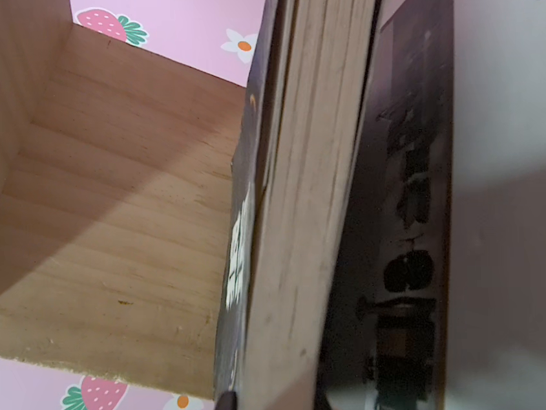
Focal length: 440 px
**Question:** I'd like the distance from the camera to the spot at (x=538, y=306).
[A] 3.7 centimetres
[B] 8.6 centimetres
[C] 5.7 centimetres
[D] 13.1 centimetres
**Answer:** B

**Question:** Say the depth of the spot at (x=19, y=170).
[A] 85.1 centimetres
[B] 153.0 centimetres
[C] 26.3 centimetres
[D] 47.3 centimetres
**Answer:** C

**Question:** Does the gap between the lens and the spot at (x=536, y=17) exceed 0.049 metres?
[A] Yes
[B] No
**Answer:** A

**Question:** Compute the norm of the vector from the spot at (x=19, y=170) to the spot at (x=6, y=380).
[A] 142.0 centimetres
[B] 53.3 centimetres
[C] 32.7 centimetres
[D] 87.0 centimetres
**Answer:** B

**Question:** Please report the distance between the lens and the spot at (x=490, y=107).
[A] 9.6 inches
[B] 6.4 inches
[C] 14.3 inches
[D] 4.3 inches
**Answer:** D

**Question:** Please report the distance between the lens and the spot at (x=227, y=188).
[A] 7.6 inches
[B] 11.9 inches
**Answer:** B

